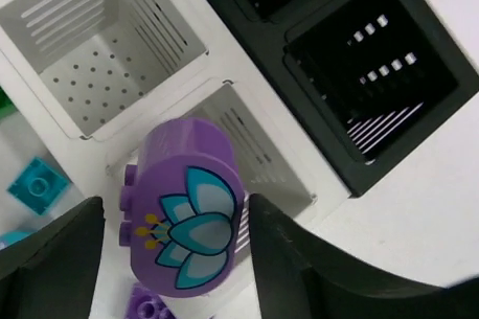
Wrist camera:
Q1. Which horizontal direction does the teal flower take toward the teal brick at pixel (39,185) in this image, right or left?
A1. left

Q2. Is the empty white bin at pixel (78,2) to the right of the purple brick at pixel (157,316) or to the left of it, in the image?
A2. left

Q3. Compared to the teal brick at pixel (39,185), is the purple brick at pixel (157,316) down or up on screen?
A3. down

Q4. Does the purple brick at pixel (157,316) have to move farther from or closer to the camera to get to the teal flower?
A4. closer

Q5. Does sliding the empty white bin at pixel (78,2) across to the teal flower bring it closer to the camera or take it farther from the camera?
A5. closer

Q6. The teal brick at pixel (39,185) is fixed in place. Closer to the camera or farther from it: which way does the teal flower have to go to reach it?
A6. farther

